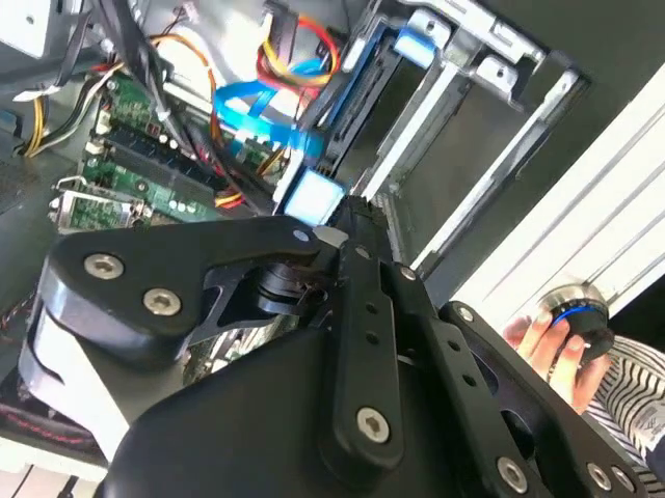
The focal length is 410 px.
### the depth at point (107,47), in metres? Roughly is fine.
0.28 metres.

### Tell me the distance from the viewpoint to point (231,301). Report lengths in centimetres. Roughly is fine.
11 centimetres.

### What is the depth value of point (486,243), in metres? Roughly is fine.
0.20 metres.

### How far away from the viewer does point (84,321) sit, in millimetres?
65 millimetres.

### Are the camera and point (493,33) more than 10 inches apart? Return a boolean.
False

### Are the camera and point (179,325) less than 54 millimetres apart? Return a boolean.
False

